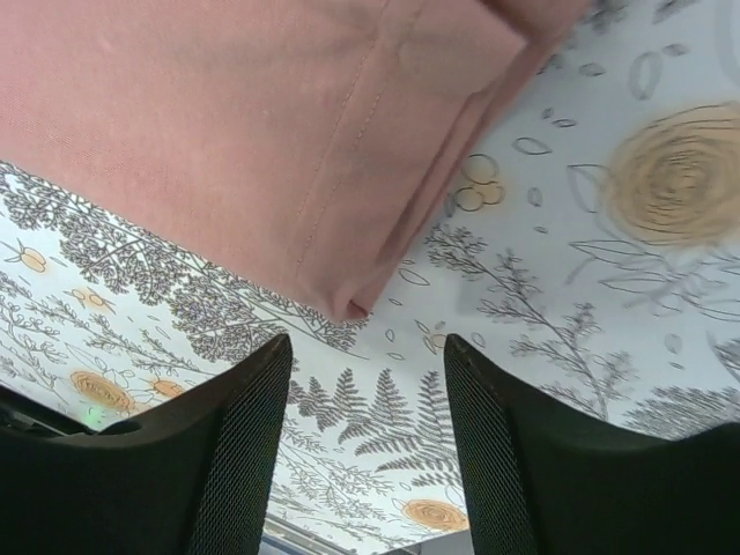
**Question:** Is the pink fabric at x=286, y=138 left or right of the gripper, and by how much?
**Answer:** Roughly 22 mm to the left for the pink fabric at x=286, y=138.

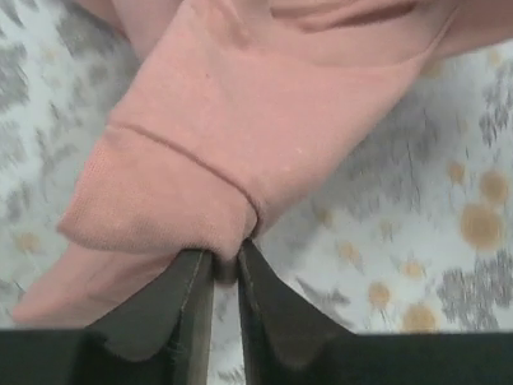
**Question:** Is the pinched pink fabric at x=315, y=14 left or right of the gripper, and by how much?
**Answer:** Roughly 36 mm to the right for the pinched pink fabric at x=315, y=14.

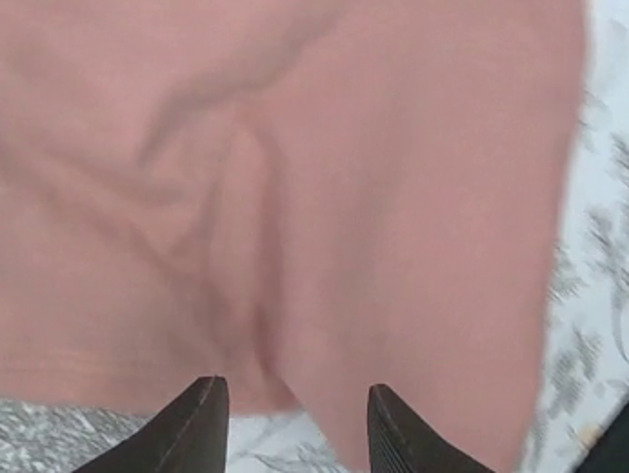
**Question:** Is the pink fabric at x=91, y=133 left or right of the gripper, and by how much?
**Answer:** Roughly 67 mm to the left for the pink fabric at x=91, y=133.

